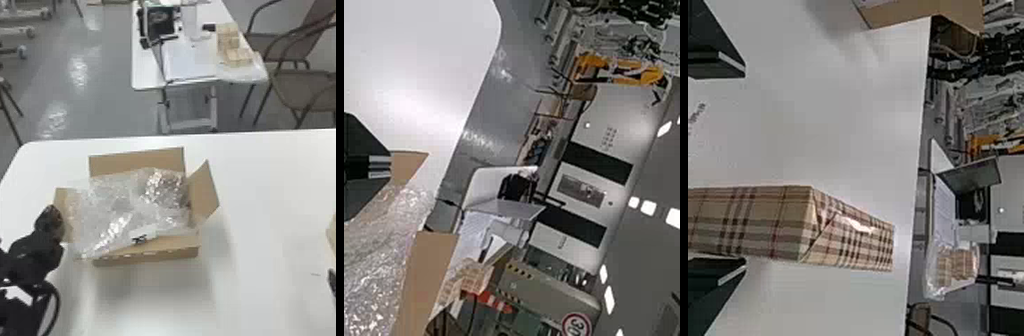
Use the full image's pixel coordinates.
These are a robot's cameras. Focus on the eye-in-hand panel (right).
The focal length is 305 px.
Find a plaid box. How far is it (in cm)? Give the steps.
Pixel: (736, 222)
Edges: (767, 257), (774, 186)
Size in pixels = √((774 - 767)² + (257 - 186)²) = 71 px
Actual size ≈ 3.1 cm
Depth = focal length · actual size / size in pixels = 305 · 3.1 / 71 = 13.3 cm
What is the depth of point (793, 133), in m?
0.270
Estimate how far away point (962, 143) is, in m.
5.019
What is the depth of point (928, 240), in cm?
107.3
